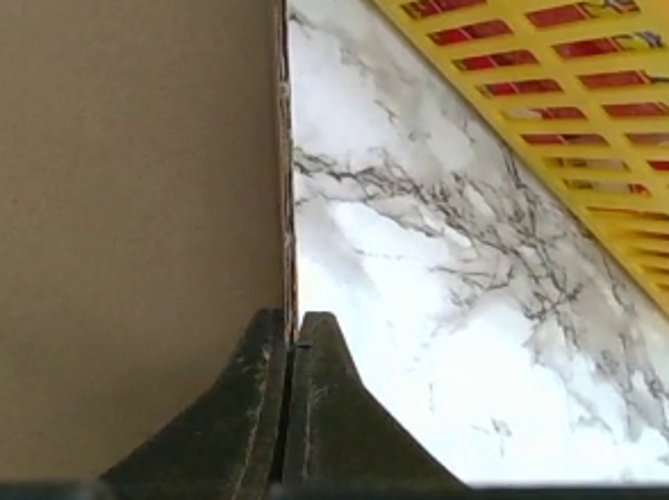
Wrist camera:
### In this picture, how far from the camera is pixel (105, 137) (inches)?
Approximately 6.9 in.

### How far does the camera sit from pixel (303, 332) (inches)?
It's 5.2 in away.

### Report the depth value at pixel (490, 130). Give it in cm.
I'd say 35.9 cm.

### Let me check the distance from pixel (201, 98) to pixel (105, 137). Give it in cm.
Roughly 2.2 cm.

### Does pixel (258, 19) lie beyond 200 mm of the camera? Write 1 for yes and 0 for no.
0

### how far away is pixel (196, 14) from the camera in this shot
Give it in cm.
Depth: 16.9 cm.

